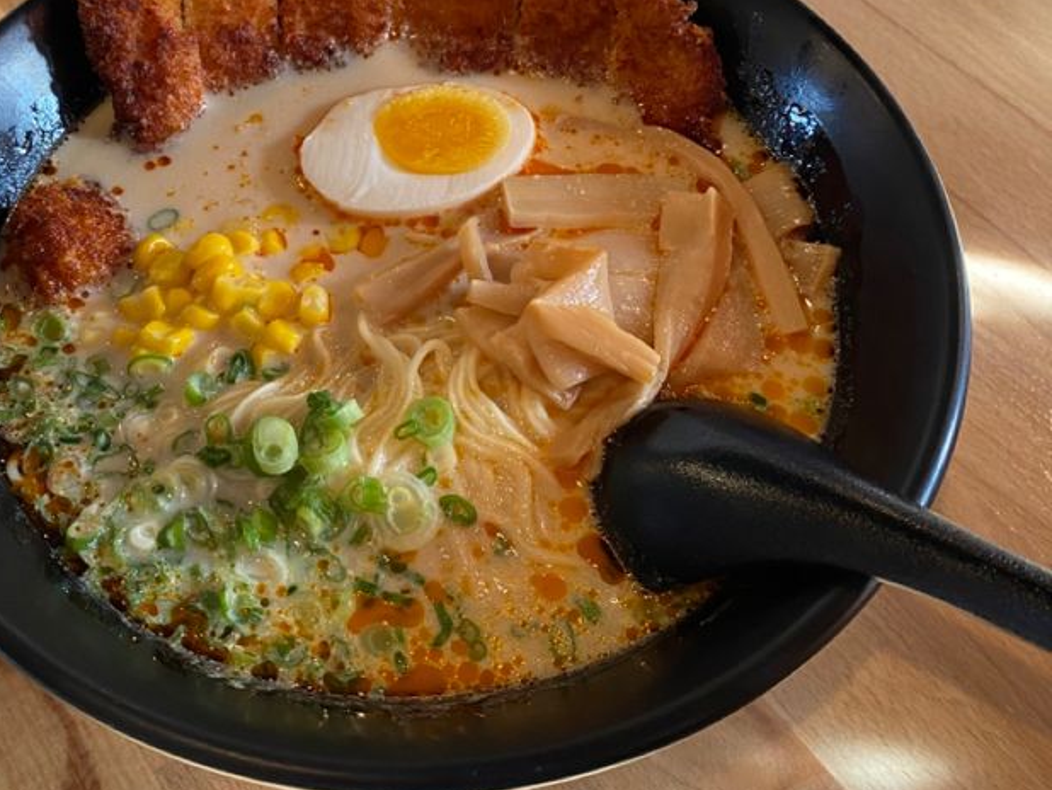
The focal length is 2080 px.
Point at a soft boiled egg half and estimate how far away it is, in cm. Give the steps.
Position in the image: (416, 148)
Endpoints: (300, 167), (533, 130)
Span in pixels = √((533 - 300)² + (167 - 130)²) = 236 px
True span ≈ 5.6 cm
Depth = focal length × true span / span in pixels = 2080 × 5.6 / 236 = 49.4 cm
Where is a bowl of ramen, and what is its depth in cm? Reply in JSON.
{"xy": [383, 307], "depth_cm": 46.8}
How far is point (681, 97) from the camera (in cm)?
48.9
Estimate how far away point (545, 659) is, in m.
0.41
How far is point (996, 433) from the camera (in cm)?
45.8
